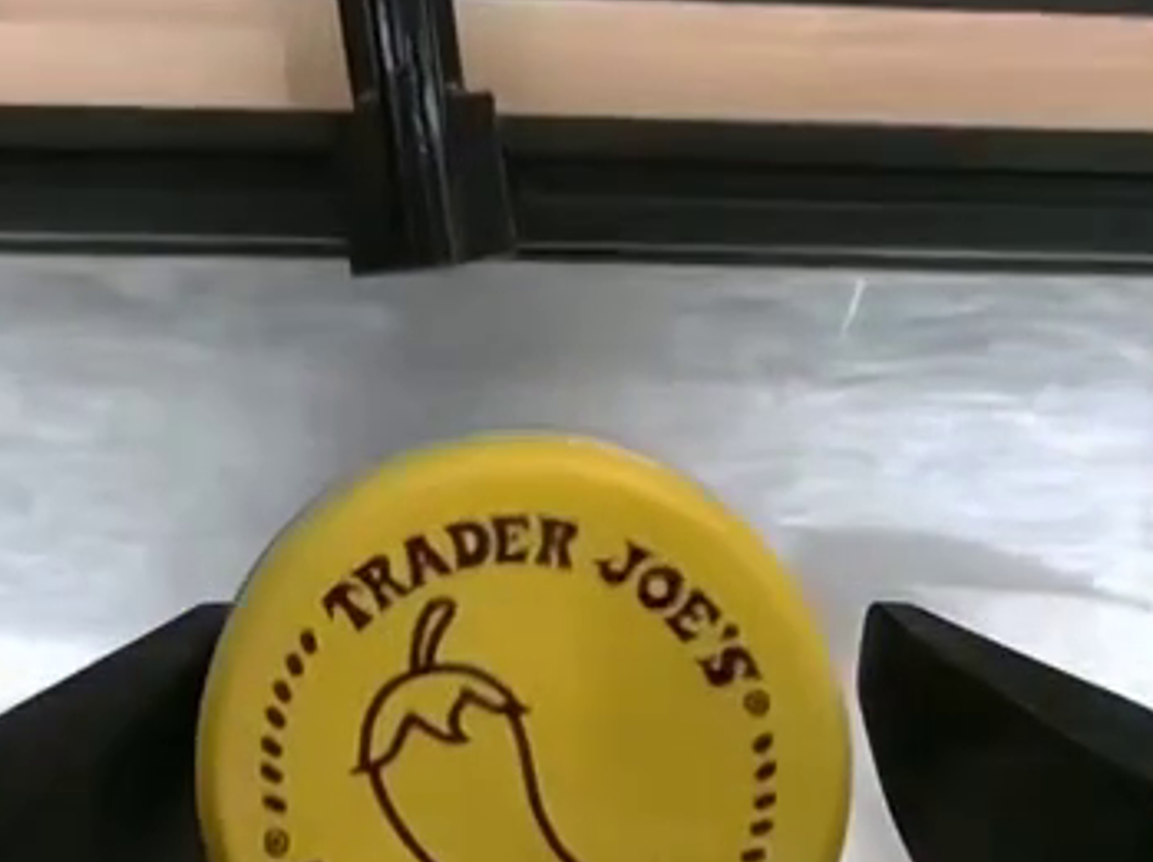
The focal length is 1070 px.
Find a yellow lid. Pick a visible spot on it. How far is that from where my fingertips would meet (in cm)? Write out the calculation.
Where the fingertips would meet: at (566, 658), depth ≈ 11.0 cm
Yellow lid: at (520, 761), depth ≈ 7.6 cm
Forward = object depth − fingertip depth = 7.6 − 11.0 = -3.4 cm
Right of the fingertips ≈ -0.6 cm
Down from the fingertips ≈ 0.1 cm
Total distance = √(forward² + right² + down²) = √((-3.4)² + (-0.6)² + 0.1²) = 3.5 cm
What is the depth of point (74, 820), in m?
0.069
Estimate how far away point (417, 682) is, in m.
0.075
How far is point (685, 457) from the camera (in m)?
0.187
